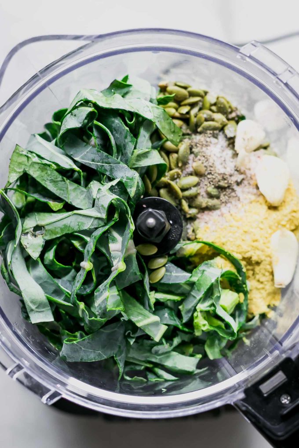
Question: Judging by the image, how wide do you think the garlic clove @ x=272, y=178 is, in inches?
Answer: 0.7 inches

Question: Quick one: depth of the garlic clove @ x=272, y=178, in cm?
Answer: 36.9 centimetres

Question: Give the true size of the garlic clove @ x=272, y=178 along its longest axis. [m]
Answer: 0.029 metres

